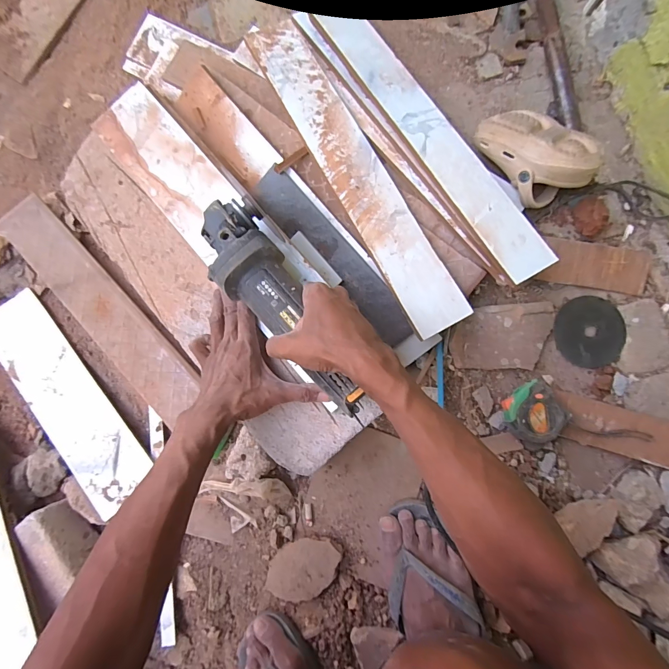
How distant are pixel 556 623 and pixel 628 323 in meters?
0.420

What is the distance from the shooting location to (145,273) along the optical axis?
46.6 centimetres

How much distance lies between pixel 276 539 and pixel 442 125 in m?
0.617

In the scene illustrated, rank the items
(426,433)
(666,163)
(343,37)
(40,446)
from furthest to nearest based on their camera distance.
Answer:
(40,446) > (343,37) > (666,163) > (426,433)

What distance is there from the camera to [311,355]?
1.054ft

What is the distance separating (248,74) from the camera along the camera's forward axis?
518mm

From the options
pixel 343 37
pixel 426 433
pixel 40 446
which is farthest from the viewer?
pixel 40 446

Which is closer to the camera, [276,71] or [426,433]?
[426,433]

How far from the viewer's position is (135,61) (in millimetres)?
580

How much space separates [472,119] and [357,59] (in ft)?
0.608

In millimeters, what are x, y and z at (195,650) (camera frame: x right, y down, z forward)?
(-200, 456, 513)

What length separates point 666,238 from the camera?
479 mm

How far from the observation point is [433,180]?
1.484 ft

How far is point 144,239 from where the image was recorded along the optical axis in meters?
0.467

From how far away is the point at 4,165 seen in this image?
60.4 centimetres

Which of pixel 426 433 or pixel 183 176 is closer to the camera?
pixel 426 433

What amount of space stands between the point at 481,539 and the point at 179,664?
1.711 feet

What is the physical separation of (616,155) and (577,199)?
0.274ft

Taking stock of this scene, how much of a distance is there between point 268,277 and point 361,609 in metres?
0.473

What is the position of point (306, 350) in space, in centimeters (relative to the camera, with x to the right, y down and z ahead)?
(-2.6, 1.5, 32.4)

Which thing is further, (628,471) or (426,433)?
(628,471)

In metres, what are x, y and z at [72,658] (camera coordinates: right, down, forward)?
(-0.167, 0.206, 0.226)

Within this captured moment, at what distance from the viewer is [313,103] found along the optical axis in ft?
1.600
